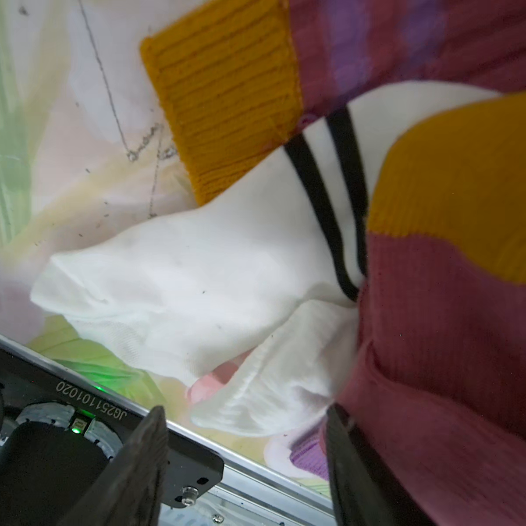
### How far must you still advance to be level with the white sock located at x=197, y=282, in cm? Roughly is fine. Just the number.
5

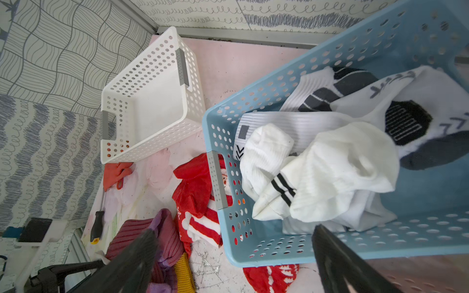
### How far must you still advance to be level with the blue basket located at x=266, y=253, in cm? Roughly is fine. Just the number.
6

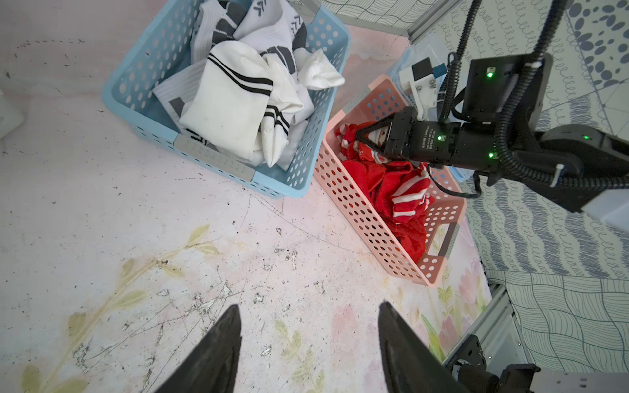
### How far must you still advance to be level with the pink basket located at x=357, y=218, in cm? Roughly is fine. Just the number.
24

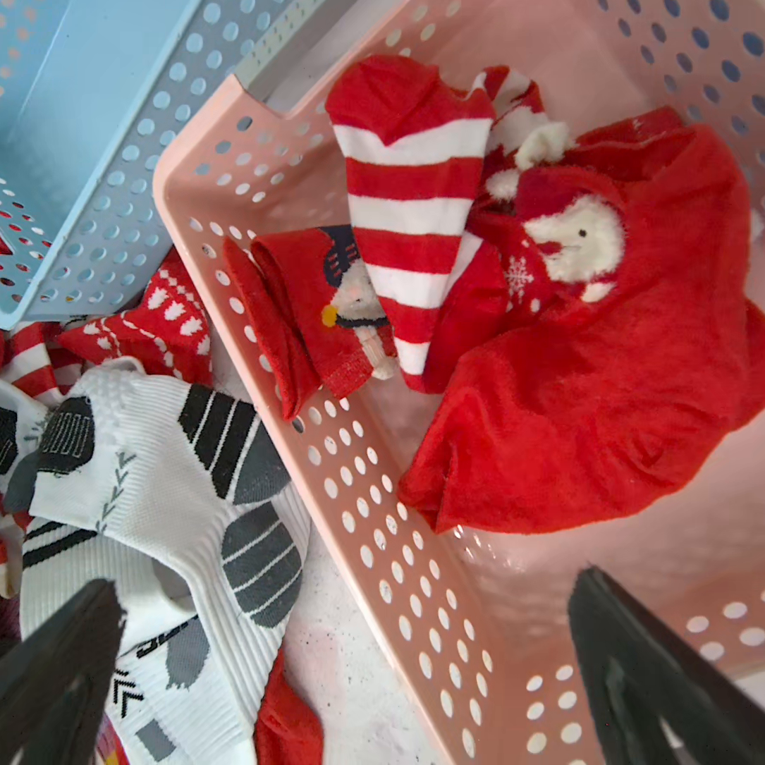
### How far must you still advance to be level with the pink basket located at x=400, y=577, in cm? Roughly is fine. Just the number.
8

